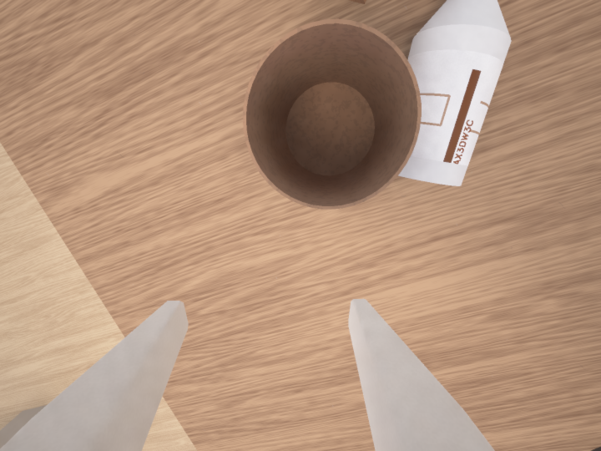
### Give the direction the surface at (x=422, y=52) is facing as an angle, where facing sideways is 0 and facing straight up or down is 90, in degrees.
31

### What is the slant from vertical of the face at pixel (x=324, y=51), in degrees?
0

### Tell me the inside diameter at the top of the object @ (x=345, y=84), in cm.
7.9

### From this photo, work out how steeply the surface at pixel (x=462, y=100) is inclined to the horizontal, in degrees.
5

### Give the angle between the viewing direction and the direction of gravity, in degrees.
18

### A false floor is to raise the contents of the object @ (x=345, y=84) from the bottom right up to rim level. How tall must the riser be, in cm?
11.8

